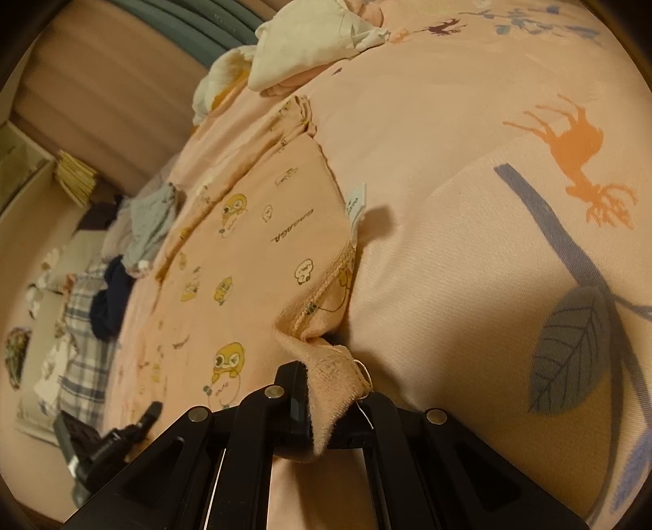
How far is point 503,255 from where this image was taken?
0.212ft

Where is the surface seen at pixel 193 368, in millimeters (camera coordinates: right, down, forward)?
(-95, 64, 155)

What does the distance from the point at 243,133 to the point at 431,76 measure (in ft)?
1.508

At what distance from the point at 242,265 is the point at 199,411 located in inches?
4.59

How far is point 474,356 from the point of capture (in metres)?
0.064

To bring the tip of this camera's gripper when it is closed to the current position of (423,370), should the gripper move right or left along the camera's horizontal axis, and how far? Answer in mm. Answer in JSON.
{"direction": "right", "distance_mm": 31}

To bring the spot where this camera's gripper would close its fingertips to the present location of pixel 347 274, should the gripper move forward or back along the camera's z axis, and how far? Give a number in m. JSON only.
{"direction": "back", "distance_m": 0.025}

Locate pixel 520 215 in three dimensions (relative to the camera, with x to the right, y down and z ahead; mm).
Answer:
(66, -22, 64)

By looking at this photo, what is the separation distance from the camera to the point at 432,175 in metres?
0.096

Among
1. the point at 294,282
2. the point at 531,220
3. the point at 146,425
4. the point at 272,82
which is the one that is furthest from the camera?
the point at 272,82

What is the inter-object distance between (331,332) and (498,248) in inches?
2.84

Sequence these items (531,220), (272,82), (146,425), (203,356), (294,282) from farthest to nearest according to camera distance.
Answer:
(272,82), (146,425), (203,356), (294,282), (531,220)

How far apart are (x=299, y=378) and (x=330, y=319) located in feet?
0.090

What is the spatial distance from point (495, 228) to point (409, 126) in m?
0.089

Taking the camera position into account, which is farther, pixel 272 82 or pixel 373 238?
pixel 272 82

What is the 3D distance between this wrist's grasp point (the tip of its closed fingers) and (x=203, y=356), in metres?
0.088

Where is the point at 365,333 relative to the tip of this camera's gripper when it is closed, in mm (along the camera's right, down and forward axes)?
(14, -16, -38)

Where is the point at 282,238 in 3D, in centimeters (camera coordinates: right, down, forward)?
(-2.5, -2.4, 14.5)

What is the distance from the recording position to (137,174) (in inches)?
44.46

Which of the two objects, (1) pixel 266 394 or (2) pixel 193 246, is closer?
(1) pixel 266 394

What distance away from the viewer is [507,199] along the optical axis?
0.069 meters

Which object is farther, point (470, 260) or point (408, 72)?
point (408, 72)

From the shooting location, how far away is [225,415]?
68 mm

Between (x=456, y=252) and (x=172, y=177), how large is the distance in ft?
2.462

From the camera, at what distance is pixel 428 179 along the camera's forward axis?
9.6cm

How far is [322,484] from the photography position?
7.1 centimetres

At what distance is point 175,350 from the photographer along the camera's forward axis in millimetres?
193
